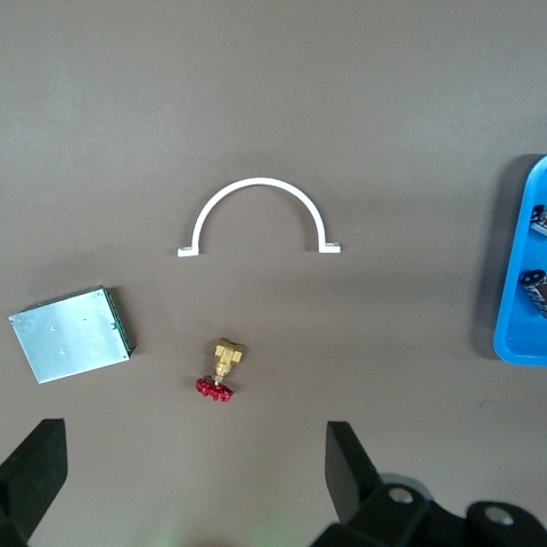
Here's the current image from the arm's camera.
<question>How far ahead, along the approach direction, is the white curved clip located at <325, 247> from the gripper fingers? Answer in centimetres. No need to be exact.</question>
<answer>38 cm</answer>
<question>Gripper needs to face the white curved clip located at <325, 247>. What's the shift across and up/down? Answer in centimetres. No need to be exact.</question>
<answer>Right by 13 cm; up by 7 cm</answer>
